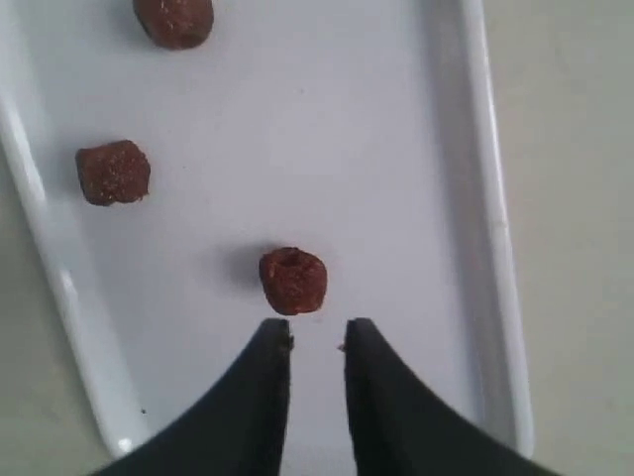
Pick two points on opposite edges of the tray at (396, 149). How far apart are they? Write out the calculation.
Physical size ≈ 19.8 cm
Opposite edges: (35, 238), (510, 238)
Apparent size = 510 - 35 = 475 px
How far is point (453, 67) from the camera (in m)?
0.17
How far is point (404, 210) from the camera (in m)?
0.18
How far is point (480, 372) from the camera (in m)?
0.19
